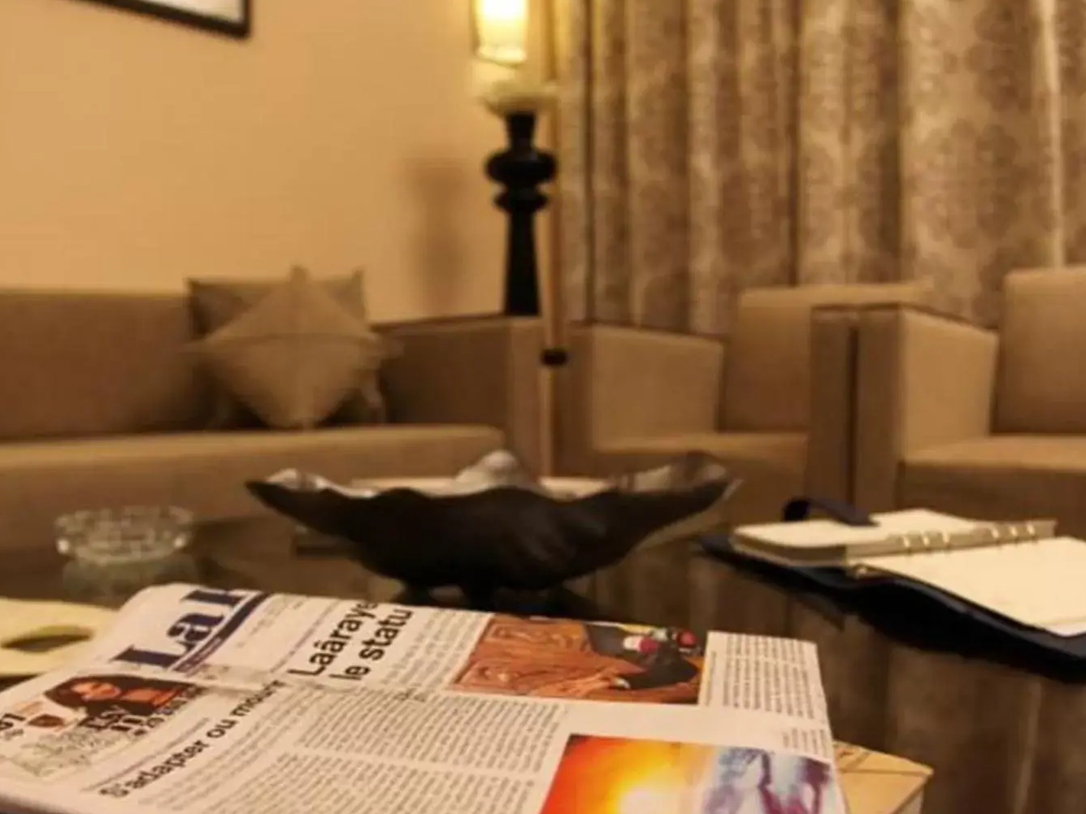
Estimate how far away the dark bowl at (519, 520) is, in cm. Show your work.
Endpoints: (246, 486), (735, 486)
Real size: about 33.8 cm
Size in the image = 735 - 246 = 489 px
Focal length: about 1070 px
Distance = focal length * real size / size in the image = 1070 * 33.8 / 489 = 74.0 cm
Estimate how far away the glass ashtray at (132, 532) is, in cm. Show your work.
Endpoints: (55, 541), (193, 530)
Real size: about 12.2 cm
Size in the image = sqrt((193 - 55)^2 + (541 - 530)^2) = 138 px
Distance = focal length * real size / size in the image = 1070 * 12.2 / 138 = 94.6 cm
